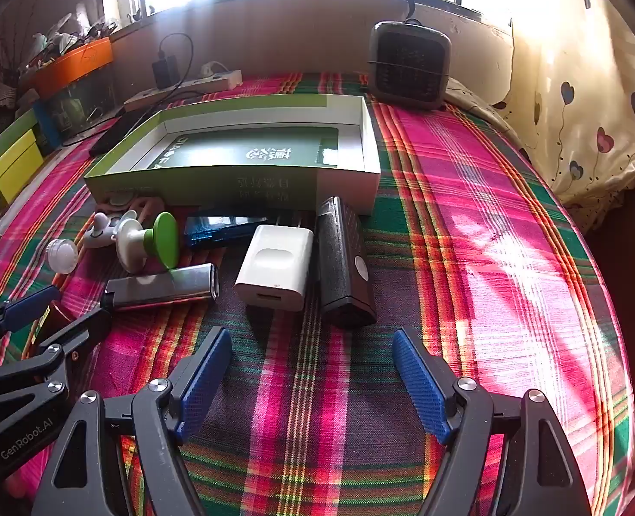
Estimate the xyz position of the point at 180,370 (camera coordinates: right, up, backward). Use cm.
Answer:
(-4.7, -3.9, -7.7)

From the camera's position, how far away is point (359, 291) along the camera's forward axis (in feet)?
0.365

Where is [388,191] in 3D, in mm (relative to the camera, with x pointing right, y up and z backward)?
(54, 50, -191)

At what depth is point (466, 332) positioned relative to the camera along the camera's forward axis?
12.2 cm

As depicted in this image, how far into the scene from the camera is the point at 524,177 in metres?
0.230

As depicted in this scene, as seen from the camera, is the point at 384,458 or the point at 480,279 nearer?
the point at 384,458

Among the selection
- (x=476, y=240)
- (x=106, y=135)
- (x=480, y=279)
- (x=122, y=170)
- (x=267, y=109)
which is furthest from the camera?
(x=106, y=135)

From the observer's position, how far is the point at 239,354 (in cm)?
11.5

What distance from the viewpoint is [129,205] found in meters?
0.158

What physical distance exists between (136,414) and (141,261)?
105mm

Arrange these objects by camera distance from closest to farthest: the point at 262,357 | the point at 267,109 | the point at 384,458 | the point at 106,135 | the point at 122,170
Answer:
the point at 384,458 → the point at 262,357 → the point at 122,170 → the point at 267,109 → the point at 106,135

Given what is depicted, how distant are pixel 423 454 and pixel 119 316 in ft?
0.576

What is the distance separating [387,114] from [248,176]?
0.237 meters

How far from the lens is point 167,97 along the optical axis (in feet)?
1.243

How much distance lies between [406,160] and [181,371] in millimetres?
233

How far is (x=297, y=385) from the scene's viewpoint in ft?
0.351

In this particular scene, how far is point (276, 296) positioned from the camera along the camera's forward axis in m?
0.121

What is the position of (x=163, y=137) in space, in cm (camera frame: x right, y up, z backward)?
(-18.9, 15.1, -26.3)

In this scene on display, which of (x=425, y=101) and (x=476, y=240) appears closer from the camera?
(x=476, y=240)

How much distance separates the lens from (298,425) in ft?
0.313

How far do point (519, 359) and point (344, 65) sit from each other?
56.5 cm

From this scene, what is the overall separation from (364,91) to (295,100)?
0.199 meters

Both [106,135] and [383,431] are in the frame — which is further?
[106,135]
